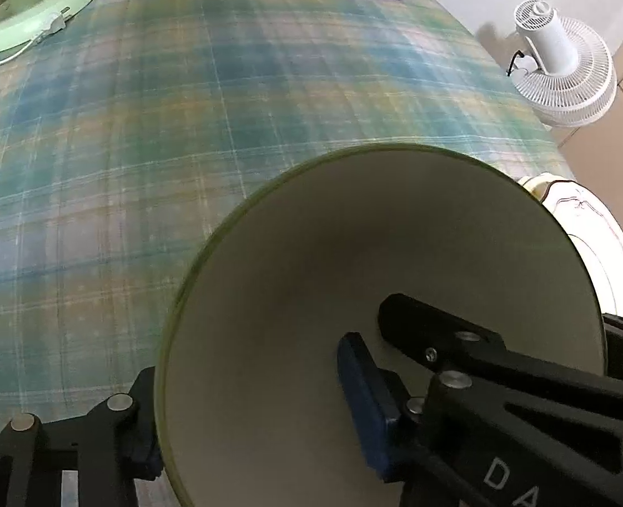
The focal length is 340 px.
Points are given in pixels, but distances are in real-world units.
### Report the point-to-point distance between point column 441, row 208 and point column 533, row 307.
around 4.8 centimeters

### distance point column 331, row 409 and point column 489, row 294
around 6.8 centimeters

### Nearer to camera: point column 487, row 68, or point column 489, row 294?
point column 489, row 294

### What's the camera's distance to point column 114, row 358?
around 14.3 centimeters

